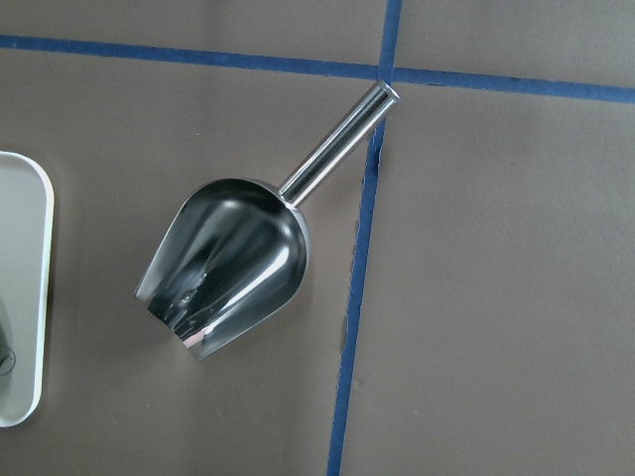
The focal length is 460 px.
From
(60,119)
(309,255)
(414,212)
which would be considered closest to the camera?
(309,255)

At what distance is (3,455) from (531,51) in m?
0.53

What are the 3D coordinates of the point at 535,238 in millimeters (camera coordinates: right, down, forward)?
(153, 1, 323)

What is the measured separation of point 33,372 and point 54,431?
0.179ft

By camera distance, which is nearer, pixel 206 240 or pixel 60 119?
pixel 206 240

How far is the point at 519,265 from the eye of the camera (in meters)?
0.33

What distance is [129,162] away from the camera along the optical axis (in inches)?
13.92

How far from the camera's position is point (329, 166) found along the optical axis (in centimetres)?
28.9

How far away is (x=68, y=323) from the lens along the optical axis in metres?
0.37

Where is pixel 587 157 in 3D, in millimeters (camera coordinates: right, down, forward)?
(185, -55, 315)

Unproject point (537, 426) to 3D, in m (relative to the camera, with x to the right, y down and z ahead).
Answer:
(0.160, 0.139, 0.334)

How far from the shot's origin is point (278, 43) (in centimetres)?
33.2

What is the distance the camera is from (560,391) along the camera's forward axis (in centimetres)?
33.0

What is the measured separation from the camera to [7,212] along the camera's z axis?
0.36 meters

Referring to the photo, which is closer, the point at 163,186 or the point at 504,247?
the point at 504,247

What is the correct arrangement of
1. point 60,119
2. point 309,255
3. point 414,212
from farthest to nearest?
point 60,119, point 414,212, point 309,255

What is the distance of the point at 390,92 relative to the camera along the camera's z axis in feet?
0.88

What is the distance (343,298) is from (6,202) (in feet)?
0.91

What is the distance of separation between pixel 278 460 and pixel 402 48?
32.4 cm

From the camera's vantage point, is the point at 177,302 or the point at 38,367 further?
the point at 38,367

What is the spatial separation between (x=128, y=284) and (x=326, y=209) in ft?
0.55

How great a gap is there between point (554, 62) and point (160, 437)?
0.41 m

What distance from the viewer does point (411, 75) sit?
32.3cm
